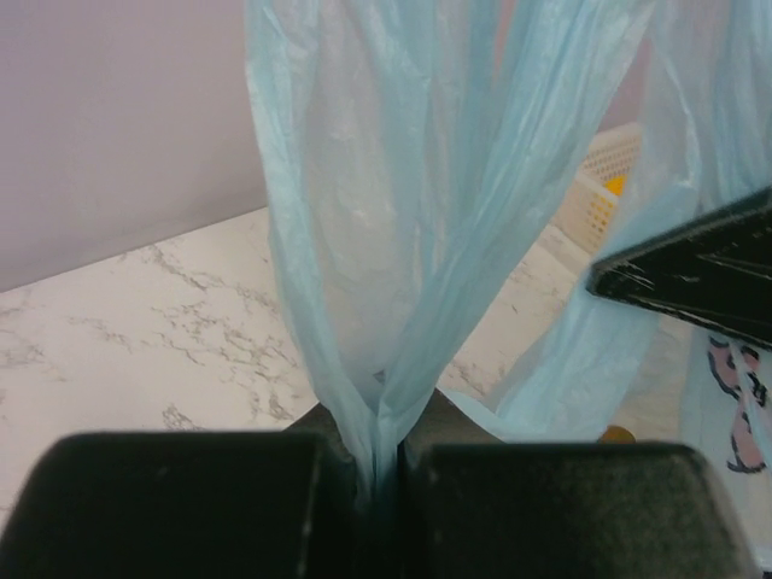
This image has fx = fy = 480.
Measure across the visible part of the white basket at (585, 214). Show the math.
True span ≈ 17.8 cm
Edges: (573, 240), (630, 124)
Span in pixels = sqrt((630 - 573)^2 + (240 - 124)^2) = 129 px
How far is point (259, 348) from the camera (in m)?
0.470
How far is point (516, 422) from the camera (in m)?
0.148
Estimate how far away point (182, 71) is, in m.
0.472
